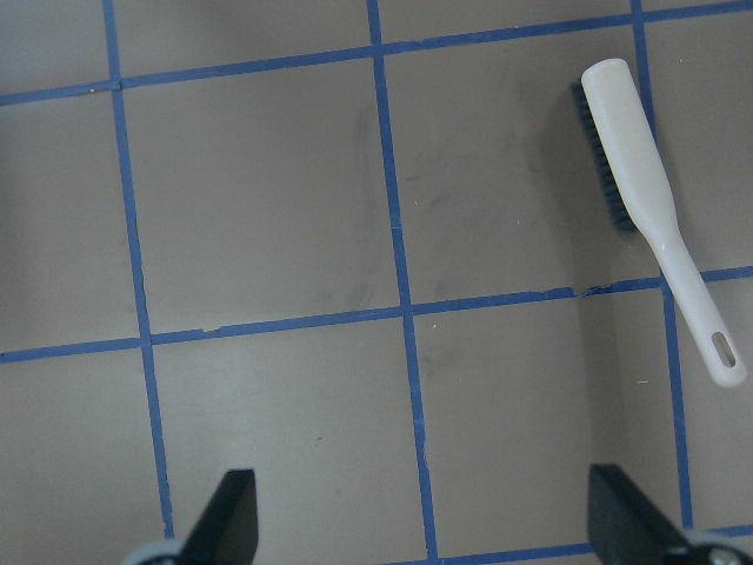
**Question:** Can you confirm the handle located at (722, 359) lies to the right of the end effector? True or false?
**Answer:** true

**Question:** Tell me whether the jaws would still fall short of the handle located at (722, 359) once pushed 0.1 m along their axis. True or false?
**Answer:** true

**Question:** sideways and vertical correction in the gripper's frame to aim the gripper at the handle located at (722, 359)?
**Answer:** right by 0.246 m, down by 0.025 m

